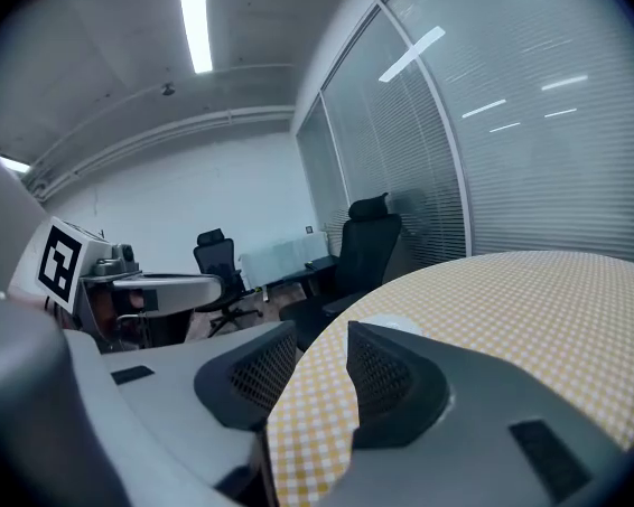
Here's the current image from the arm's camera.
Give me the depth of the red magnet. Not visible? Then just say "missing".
missing
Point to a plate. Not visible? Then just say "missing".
(389, 322)
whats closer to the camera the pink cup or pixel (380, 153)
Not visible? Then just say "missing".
missing
